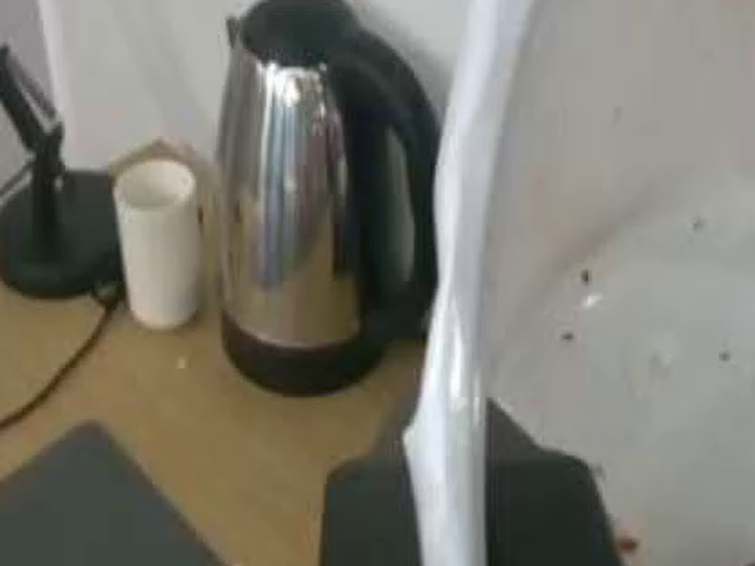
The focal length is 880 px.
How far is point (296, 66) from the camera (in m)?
0.646
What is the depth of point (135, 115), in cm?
110.6
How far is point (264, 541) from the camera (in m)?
0.656
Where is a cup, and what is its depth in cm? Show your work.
Pixel: (155, 193)
Edge pixels: (120, 246), (200, 241)
Apparent span = sqrt((200 - 120)^2 + (246 - 241)^2) = 80 px
Physical span: about 6.8 cm
Distance = focal length * physical span / apparent span = 880 * 6.8 / 80 = 74.8 cm
